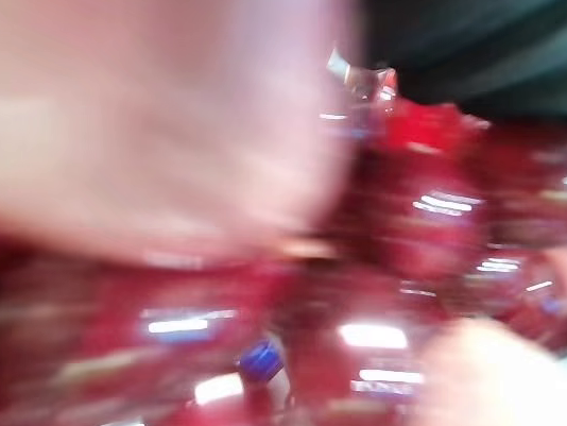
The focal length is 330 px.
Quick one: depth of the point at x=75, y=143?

I'd say 7 cm.

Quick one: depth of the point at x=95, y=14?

I'd say 8 cm.

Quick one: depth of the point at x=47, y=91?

I'd say 8 cm.

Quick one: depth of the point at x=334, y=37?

I'd say 8 cm.

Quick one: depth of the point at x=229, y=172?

I'd say 8 cm.

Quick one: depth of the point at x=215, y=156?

I'd say 8 cm.

